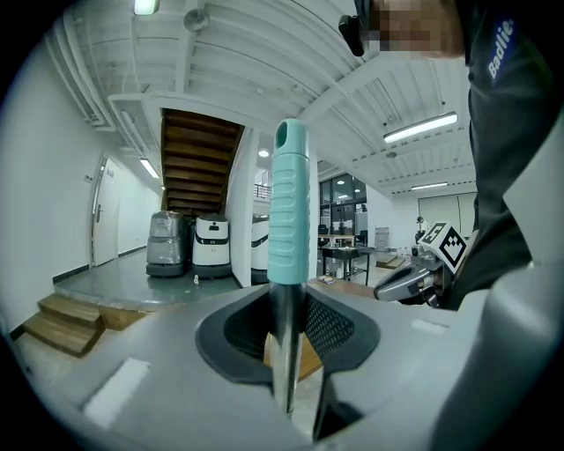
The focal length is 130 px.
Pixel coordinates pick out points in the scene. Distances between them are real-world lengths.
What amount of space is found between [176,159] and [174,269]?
184.0 cm

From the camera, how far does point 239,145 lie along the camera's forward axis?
8.010 feet

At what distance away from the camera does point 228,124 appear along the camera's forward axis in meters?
1.71

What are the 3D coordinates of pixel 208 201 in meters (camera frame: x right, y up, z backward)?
(-1.686, 0.435, -2.730)

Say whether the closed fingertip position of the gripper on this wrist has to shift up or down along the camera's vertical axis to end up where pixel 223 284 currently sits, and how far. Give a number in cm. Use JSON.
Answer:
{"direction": "down", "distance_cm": 90.1}

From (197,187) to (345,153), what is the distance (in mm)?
3260

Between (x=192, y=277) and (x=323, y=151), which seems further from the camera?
(x=323, y=151)

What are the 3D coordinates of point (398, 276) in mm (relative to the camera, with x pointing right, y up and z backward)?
(221, -107, -196)

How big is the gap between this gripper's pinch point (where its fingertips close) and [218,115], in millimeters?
2140

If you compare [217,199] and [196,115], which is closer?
[196,115]

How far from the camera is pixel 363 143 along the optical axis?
216.3 cm

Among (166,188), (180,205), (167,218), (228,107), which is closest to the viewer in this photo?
(228,107)

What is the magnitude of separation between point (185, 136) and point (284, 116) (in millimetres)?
1558

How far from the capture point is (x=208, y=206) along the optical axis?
2861 mm

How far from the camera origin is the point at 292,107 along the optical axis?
155.6 cm

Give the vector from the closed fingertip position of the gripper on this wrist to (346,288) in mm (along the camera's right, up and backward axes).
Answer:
(454, -445, -745)

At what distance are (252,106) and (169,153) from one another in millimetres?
1590

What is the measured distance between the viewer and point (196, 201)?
8.809 feet

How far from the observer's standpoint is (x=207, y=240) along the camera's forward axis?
1.92 meters

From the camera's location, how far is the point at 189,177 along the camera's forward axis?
2146 mm

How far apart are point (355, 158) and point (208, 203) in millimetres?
3625

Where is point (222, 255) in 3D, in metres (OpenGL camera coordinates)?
(-1.016, -0.574, -2.056)

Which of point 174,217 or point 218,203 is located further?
point 218,203

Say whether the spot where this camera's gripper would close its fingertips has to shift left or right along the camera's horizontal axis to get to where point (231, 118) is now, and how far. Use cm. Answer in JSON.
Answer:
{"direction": "left", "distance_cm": 72.2}

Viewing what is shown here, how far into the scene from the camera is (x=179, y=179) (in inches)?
85.56

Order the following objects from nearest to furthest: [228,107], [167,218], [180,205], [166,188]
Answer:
[228,107] → [167,218] → [166,188] → [180,205]

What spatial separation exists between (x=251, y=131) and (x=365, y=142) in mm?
2119
